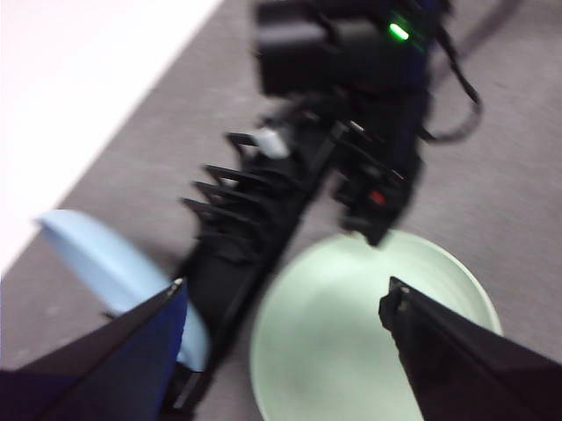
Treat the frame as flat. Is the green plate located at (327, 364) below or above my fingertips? In the frame, the green plate located at (327, 364) is below the fingertips.
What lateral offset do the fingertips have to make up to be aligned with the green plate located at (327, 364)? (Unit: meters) Best guess: 0.035m right.
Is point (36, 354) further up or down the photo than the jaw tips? In the photo, point (36, 354) appears further down.
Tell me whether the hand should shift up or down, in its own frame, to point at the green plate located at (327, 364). Shift down.
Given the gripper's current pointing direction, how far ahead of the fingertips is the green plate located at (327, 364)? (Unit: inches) Estimated 6.7in.
